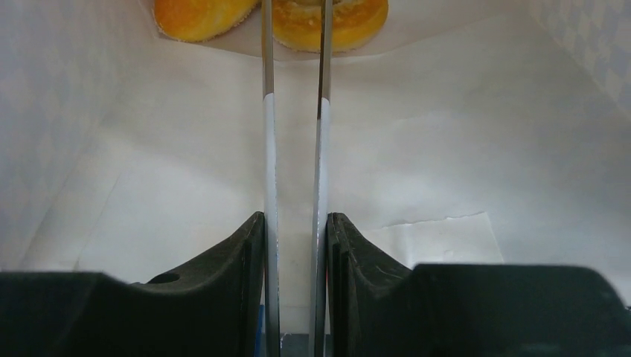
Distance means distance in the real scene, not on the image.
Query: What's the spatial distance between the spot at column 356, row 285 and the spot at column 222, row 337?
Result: roughly 3.3 cm
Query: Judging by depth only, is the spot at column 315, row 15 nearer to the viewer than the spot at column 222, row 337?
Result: No.
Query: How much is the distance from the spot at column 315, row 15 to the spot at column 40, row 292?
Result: Around 24.7 cm, point to point.
